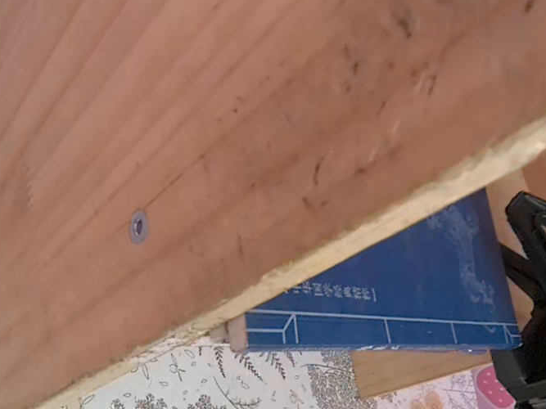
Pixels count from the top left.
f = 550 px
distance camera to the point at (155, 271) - 171 millimetres
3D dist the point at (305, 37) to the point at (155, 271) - 78 millimetres
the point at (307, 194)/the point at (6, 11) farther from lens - The point at (6, 11)
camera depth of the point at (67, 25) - 234 millimetres
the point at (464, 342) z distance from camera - 236 millimetres
